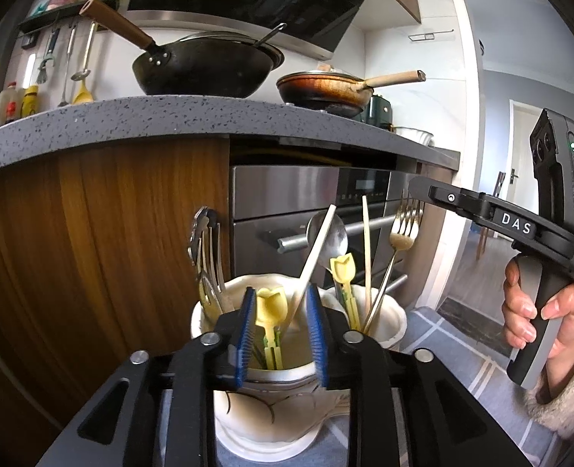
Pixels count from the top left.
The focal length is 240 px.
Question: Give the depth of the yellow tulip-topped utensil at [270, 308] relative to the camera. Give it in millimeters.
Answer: 129

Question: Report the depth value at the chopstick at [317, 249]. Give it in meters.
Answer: 0.145

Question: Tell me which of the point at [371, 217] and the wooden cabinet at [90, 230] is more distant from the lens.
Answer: point at [371, 217]

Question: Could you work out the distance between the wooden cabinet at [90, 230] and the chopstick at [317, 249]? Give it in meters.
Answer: 0.251

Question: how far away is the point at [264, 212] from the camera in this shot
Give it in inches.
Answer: 13.6

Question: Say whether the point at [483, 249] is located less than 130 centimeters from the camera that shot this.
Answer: No.

